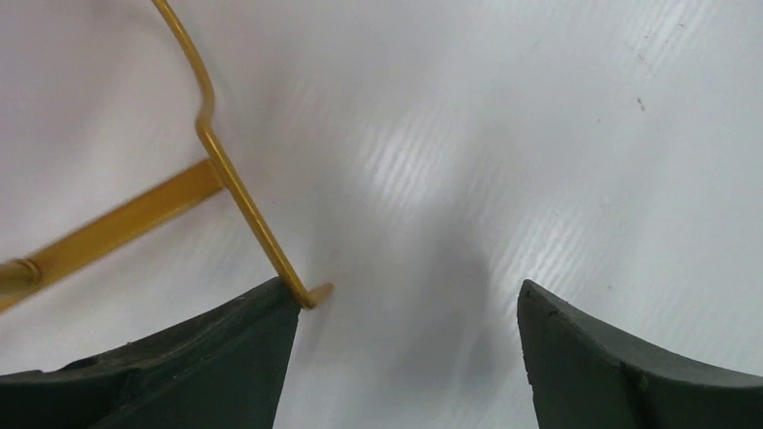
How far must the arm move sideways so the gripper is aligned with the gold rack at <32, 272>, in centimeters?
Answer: Left by 11.7 centimeters.
